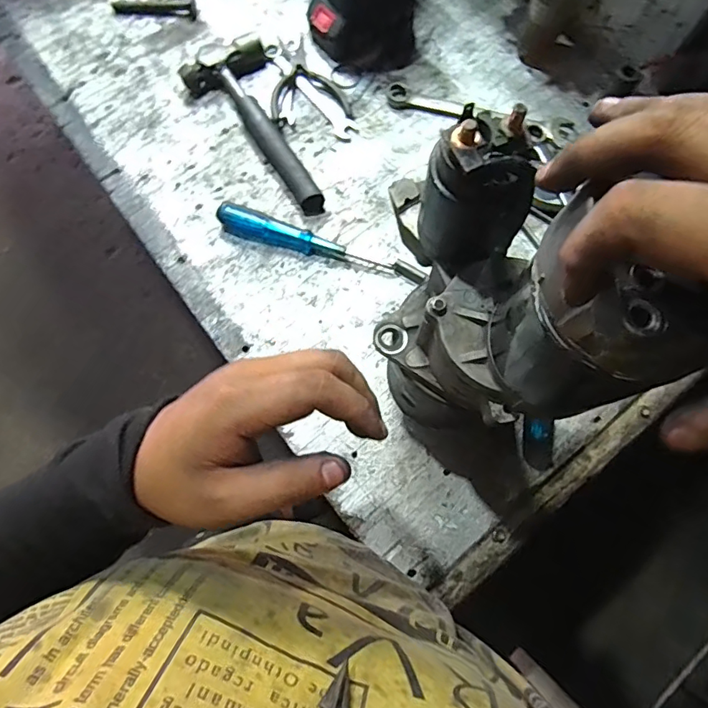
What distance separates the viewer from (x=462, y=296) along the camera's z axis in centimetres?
30.0

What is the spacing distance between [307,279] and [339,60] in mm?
298

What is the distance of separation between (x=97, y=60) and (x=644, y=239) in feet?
2.357

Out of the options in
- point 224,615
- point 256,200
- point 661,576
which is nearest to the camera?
point 224,615

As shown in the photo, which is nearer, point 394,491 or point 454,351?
point 454,351

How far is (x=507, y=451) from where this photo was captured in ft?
1.533

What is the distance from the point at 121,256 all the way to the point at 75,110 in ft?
3.302

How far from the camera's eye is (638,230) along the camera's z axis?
12.1 centimetres

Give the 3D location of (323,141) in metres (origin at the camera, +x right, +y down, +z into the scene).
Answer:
(-0.035, -0.254, 0.570)

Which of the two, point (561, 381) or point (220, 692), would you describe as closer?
point (220, 692)

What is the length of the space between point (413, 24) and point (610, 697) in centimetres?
134.4

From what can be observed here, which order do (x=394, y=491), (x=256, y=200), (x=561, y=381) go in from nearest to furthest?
(x=561, y=381) → (x=394, y=491) → (x=256, y=200)

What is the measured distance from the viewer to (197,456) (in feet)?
0.699

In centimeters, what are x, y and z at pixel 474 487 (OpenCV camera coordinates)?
(11.5, 12.5, 46.5)

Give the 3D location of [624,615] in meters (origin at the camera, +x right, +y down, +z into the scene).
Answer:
(0.640, 0.612, 1.165)

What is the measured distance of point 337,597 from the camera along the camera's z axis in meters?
0.296

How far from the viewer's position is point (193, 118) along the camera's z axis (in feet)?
1.917

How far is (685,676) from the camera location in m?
1.061

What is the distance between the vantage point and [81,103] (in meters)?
0.594

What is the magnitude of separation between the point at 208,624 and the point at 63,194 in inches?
62.04

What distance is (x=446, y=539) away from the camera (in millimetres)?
454

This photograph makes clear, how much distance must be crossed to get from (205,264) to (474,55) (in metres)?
0.427
